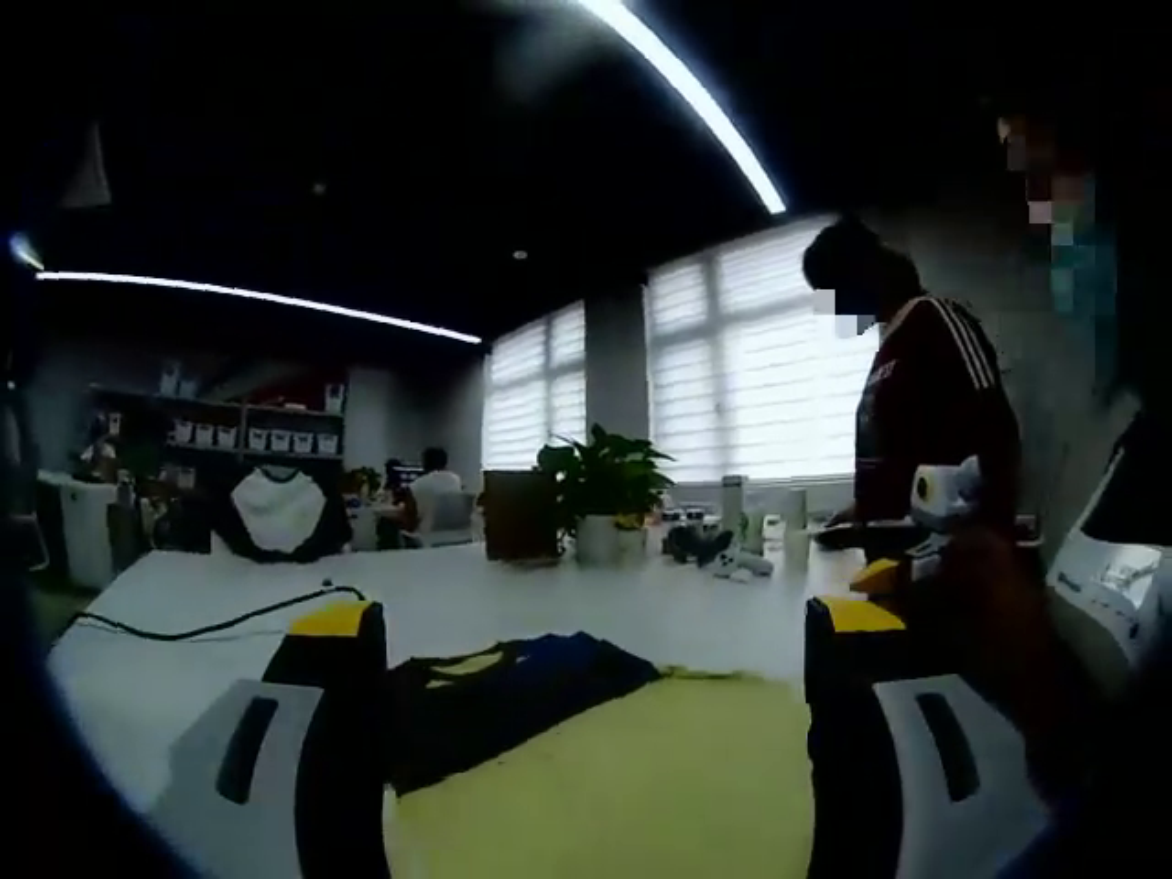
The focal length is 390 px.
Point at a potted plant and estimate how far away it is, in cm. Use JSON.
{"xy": [608, 477], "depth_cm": 100.1}
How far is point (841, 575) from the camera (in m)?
0.628
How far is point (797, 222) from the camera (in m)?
2.178
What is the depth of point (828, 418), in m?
2.065
